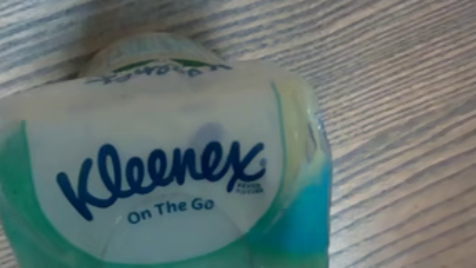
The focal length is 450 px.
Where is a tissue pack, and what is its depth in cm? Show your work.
Position in the image: (175, 239)
Opposite edges: (3, 225), (327, 225)
Apparent size = 327 - 3 = 324 px
Actual size: about 5.1 cm
Depth = focal length * actual size / apparent size = 450 * 5.1 / 324 = 7.1 cm
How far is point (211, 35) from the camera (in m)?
0.166
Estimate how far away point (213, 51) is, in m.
0.168
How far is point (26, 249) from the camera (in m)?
0.067
